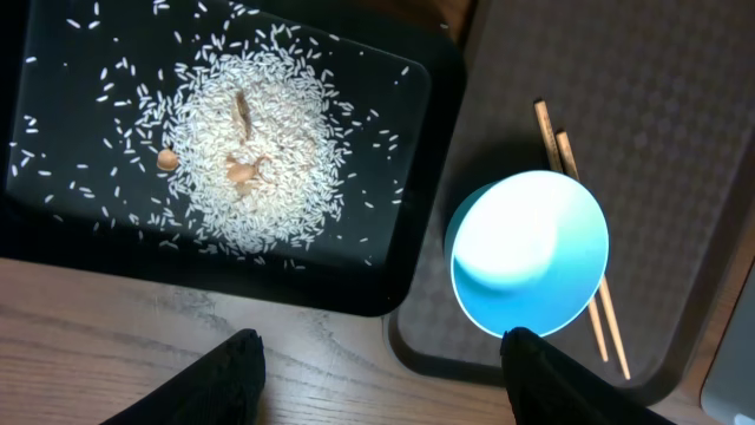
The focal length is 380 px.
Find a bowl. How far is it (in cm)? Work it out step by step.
Position in the image: (527, 228)
Endpoints: (509, 178), (550, 333)
Size in pixels = sqrt((550 - 509)^2 + (333 - 178)^2) = 160 px
Physical size: about 11.7 cm
Distance = focal length * physical size / size in pixels = 380 * 11.7 / 160 = 27.8 cm
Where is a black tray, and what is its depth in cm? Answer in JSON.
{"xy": [347, 287], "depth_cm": 28.5}
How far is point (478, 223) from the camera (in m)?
0.297
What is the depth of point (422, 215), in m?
0.262
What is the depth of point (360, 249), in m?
0.288
